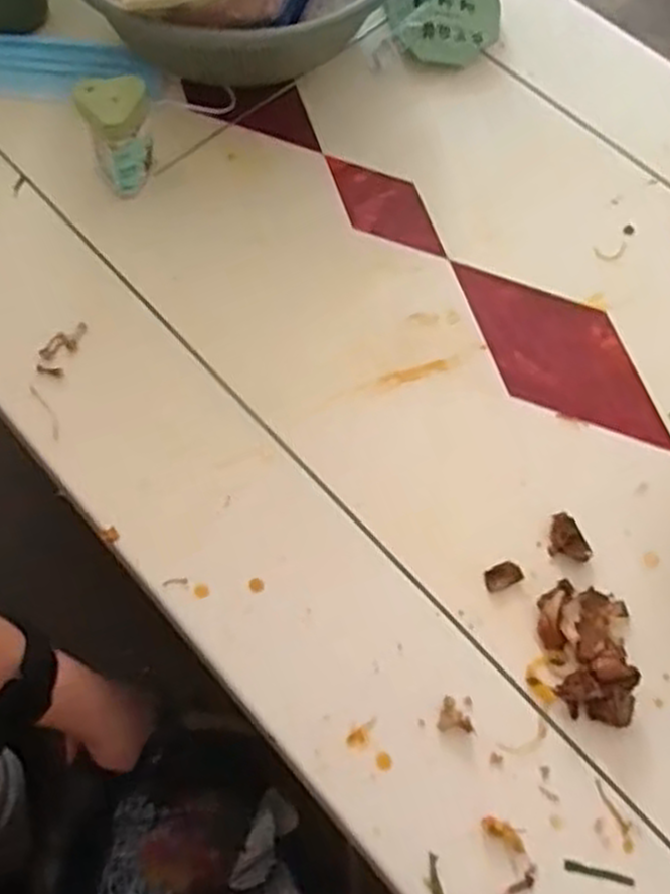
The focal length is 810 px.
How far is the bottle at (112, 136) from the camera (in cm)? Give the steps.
Opposite edges: (93, 78), (137, 194)
Actual size ~ 9.1 cm
Size in pixels = sqrt((137 - 93)**2 + (194 - 78)**2) = 124 px
Distance = focal length * actual size / size in pixels = 810 * 9.1 / 124 = 59.4 cm
